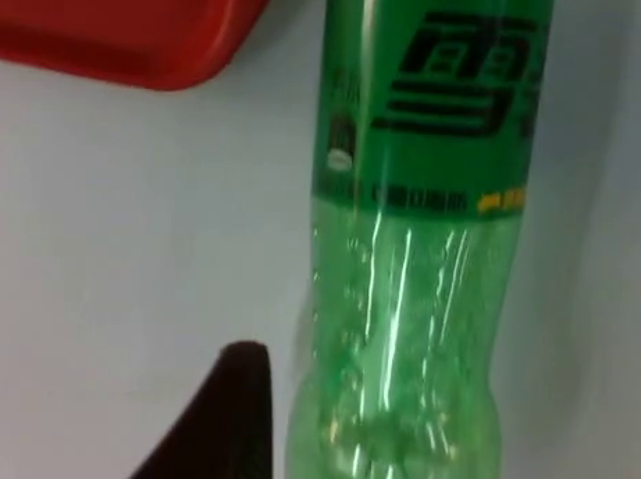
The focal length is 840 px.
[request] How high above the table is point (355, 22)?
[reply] Its height is 5.4cm.
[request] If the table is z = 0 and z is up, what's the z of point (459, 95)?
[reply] It's 5.9cm up.
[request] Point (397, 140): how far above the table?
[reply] It's 6.0cm up.
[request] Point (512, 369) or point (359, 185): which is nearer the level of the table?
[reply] It's point (512, 369).
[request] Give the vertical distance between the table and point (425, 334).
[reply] It's 5.2cm up.
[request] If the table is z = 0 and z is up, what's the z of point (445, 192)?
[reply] Its height is 5.9cm.
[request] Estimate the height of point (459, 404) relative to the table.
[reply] It's 4.7cm up.
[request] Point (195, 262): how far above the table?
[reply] It's 0.0cm up.
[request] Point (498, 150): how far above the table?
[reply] Its height is 5.4cm.
